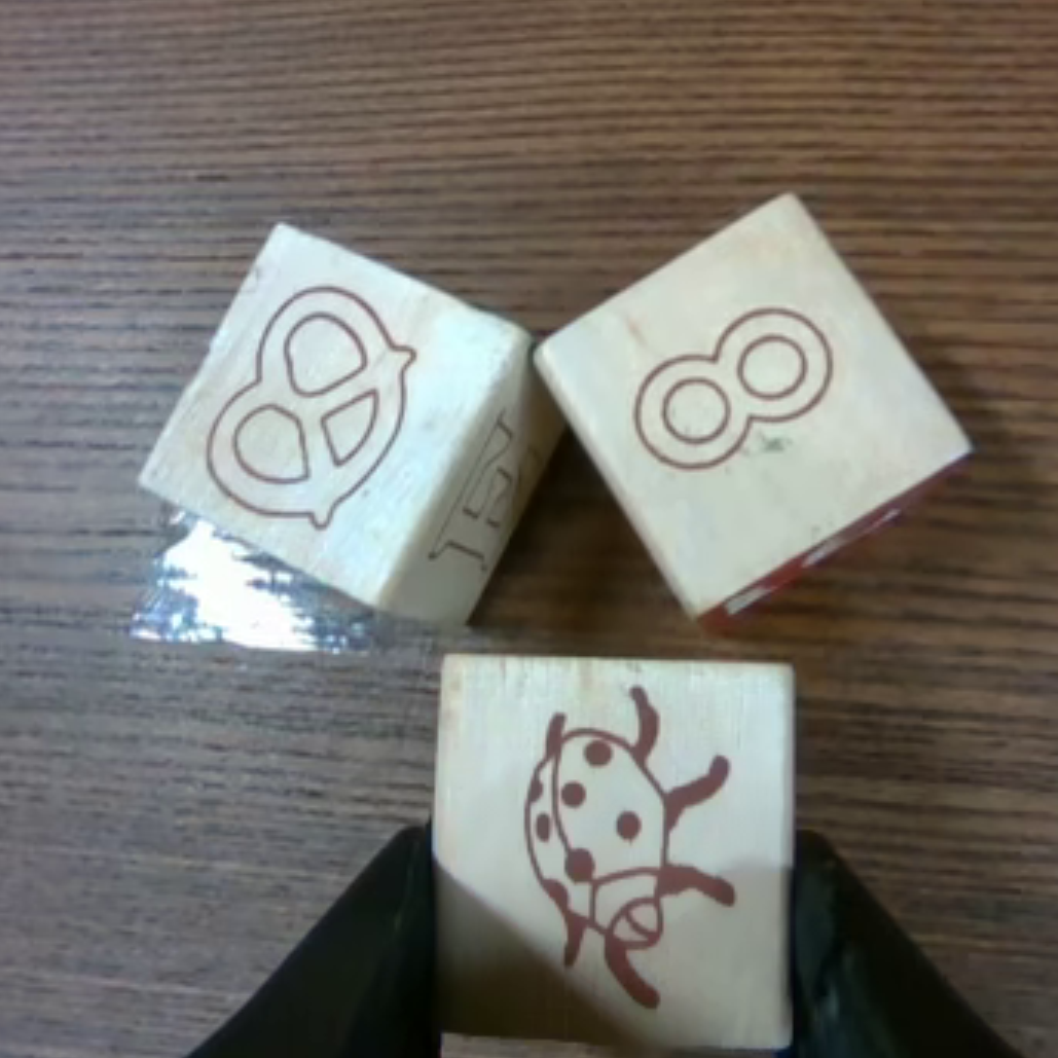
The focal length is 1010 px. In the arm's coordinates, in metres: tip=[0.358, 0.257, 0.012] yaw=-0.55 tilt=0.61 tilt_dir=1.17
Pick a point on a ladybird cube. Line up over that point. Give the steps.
Ladybird cube: pixel (621, 809)
Spot straight below the gripper: (611, 880)
Error right in the image ≈ 0.003 m
Error up in the image ≈ 0.007 m
Image right, in the arm's axes = (cos(yaw), sin(yaw)) = (cos(-0.55), sin(-0.55)) = (0.853, -0.523)
Image up, in the arm's axes = (-sin(yaw), cos(yaw)) = (0.523, 0.853)
Move = error right × image right + error up × image up = 0.003 × (0.853, -0.523) + 0.007 × (0.523, 0.853) = (0.006, 0.004) m
Goal = tip + move = (0.358, 0.257) + (0.006, 0.004) = (0.364, 0.261) m
Distance to move = √(0.006² + 0.004²) = 0.007 m
Lined up before the move (within 0.02 m)? 0.007 < 0.02, so yes
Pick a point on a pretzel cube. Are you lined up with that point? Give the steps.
Pretzel cube: pixel (343, 417)
Spot straight below the gripper: (611, 880)
Error right in the image ≈ -0.025 m
Error up in the image ≈ 0.043 m
Image right, in the arm's axes = (cos(yaw), sin(yaw)) = (cos(-0.55), sin(-0.55)) = (0.853, -0.523)
Image up, in the arm's axes = (-sin(yaw), cos(yaw)) = (0.523, 0.853)
Move = error right × image right + error up × image up = -0.025 × (0.853, -0.523) + 0.043 × (0.523, 0.853) = (0.001, 0.050) m
Goal = tip + move = (0.358, 0.257) + (0.001, 0.050) = (0.359, 0.307) m
Distance to move = √(0.001² + 0.050²) = 0.050 m
Lined up (within 0.02 m)? 0.050 ≥ 0.02, so no
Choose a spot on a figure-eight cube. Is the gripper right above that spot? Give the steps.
Figure-eight cube: pixel (751, 399)
Spot straight below the gripper: (611, 880)
Error right in the image ≈ 0.014 m
Error up in the image ≈ 0.044 m
Image right, in the arm's axes = (cos(yaw), sin(yaw)) = (cos(-0.55), sin(-0.55)) = (0.853, -0.523)
Image up, in the arm's axes = (-sin(yaw), cos(yaw)) = (0.523, 0.853)
Move = error right × image right + error up × image up = 0.014 × (0.853, -0.523) + 0.044 × (0.523, 0.853) = (0.035, 0.030) m
Goal = tip + move = (0.358, 0.257) + (0.035, 0.030) = (0.393, 0.287) m
Distance to move = √(0.035² + 0.030²) = 0.046 m
Lined up (within 0.02 m)? 0.046 ≥ 0.02, so no
